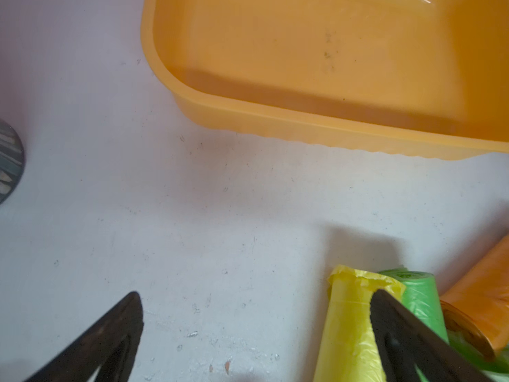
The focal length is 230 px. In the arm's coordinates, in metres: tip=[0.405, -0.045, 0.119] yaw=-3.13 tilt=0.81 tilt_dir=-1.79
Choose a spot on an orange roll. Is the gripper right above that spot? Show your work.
Orange roll: pixel (490, 302)
Going straight down, the gripper lands at: (226, 281)
Gap right in the image ≈ 0.211 m
Gap up in the image ≈ -0.016 m
Image right, in the arm's axes = (cos(yaw), sin(yaw)) = (cos(-3.13), sin(-3.13)) = (-1.000, -0.012)
Image up, in the arm's axes = (-sin(yaw), cos(yaw)) = (0.012, -1.000)
Move = gap right × image right + gap up × image up = 0.211 × (-1.000, -0.012) + (-0.016) × (0.012, -1.000) = (-0.211, 0.013) m
Target = tip + move = (0.405, -0.045) + (-0.211, 0.013) = (0.194, -0.032) m
Length of the move = √((-0.211)² + 0.013²) = 0.211 m
Lined up (within 0.02 m)? 0.211 ≥ 0.02, so no
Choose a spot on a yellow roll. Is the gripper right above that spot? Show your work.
Yellow roll: pixel (347, 361)
Going straight down, the gripper lands at: (226, 281)
Gap right in the image ≈ 0.079 m
Gap up in the image ≈ -0.046 m
Image right, in the arm's axes = (cos(yaw), sin(yaw)) = (cos(-3.13), sin(-3.13)) = (-1.000, -0.012)
Image up, in the arm's axes = (-sin(yaw), cos(yaw)) = (0.012, -1.000)
Move = gap right × image right + gap up × image up = 0.079 × (-1.000, -0.012) + (-0.046) × (0.012, -1.000) = (-0.080, 0.045) m
Target = tip + move = (0.405, -0.045) + (-0.080, 0.045) = (0.325, 0.000) m
Length of the move = √((-0.080)² + 0.045²) = 0.092 m
Lined up (within 0.02 m)? 0.092 ≥ 0.02, so no
